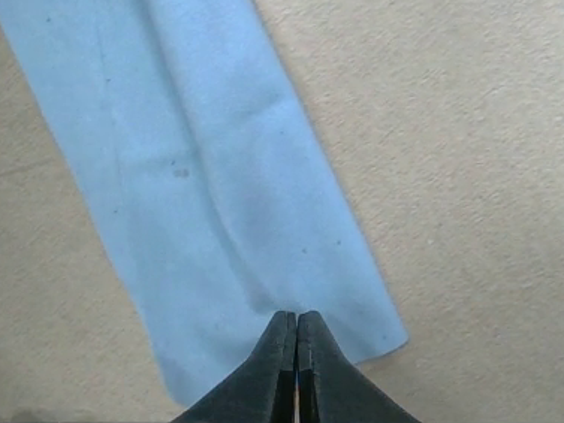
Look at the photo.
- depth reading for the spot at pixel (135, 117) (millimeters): 155
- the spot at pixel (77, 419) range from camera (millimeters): 169
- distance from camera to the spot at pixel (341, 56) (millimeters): 148
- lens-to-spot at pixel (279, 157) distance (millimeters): 150
